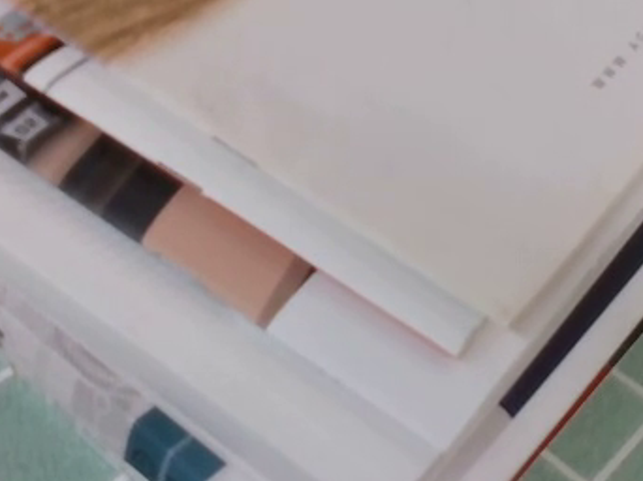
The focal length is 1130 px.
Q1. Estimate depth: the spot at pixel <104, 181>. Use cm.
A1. ~24.6 centimetres

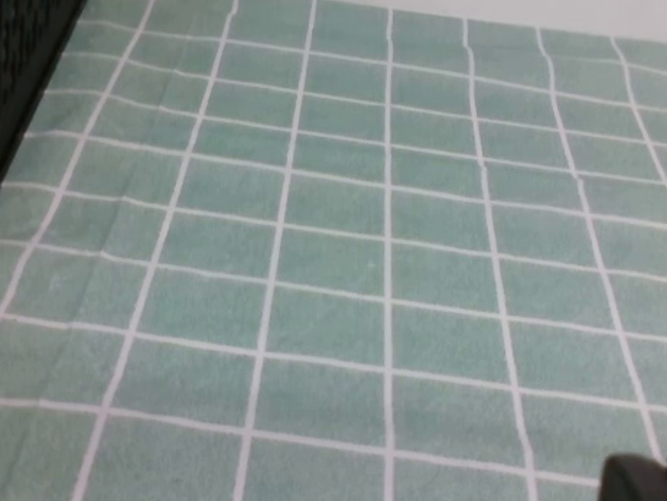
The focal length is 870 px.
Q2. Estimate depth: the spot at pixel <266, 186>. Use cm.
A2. ~39.7 centimetres

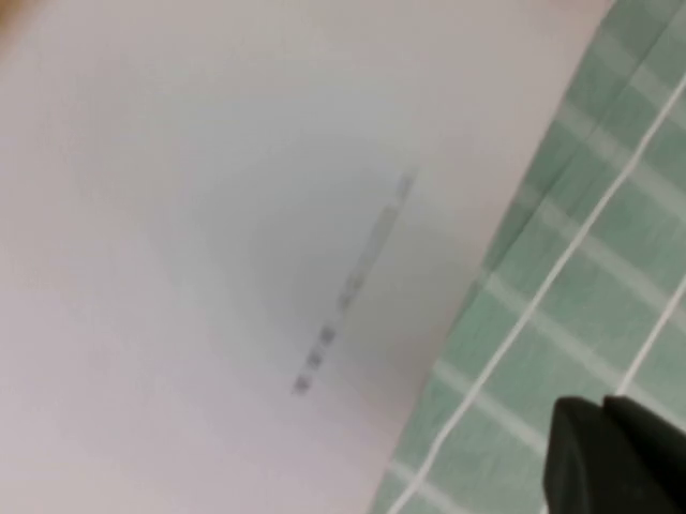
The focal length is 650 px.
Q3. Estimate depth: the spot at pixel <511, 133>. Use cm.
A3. ~26.0 centimetres

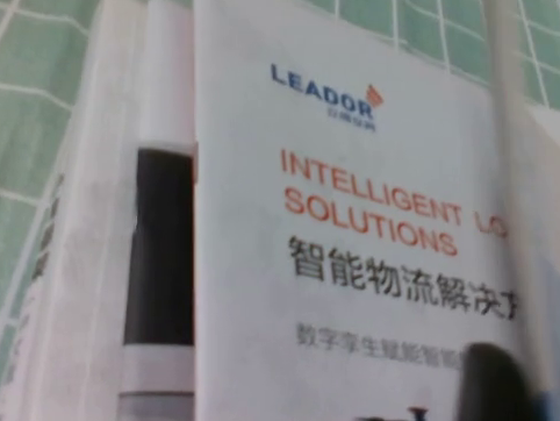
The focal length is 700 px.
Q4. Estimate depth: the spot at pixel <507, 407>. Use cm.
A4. ~9.0 centimetres

